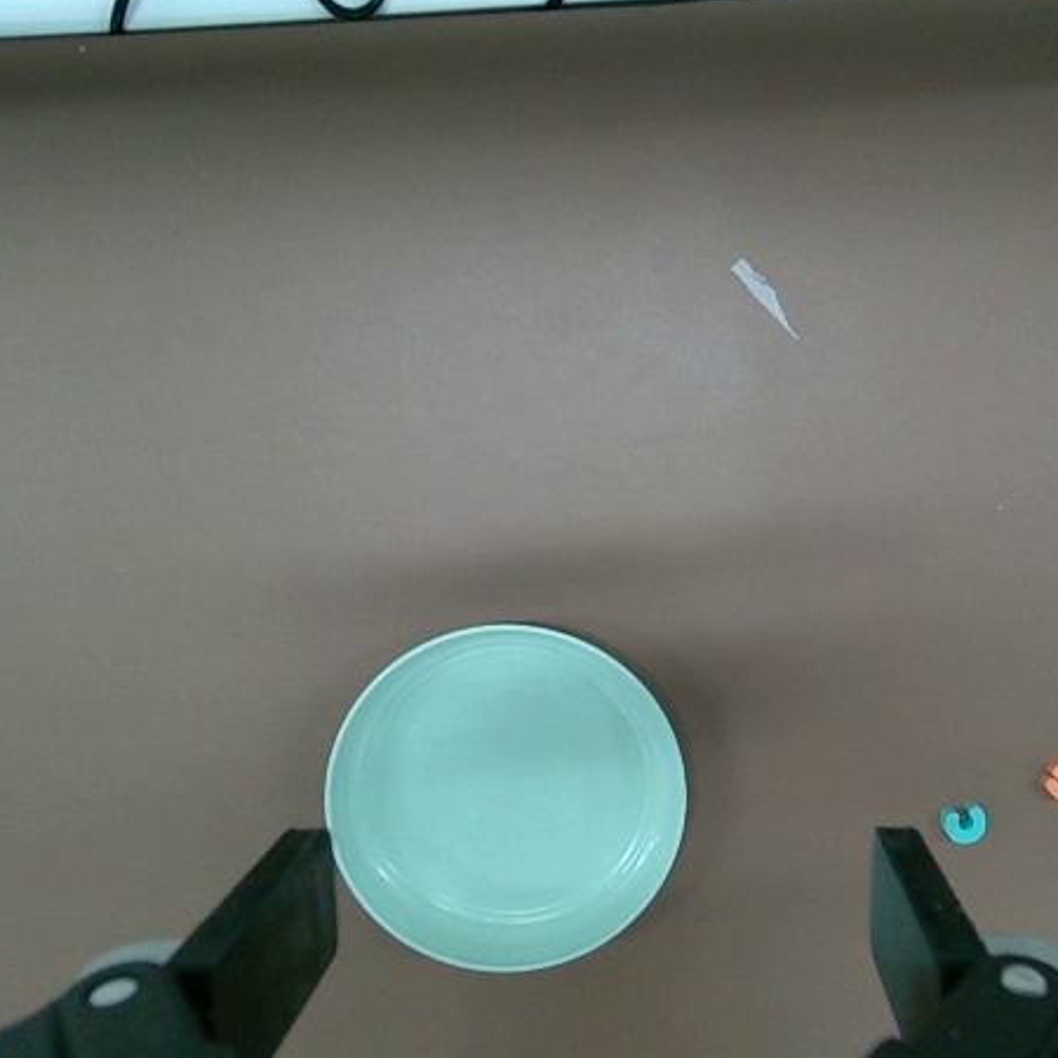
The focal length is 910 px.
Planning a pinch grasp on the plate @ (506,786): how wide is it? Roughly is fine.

199 millimetres

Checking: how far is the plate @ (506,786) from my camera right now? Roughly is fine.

520 millimetres

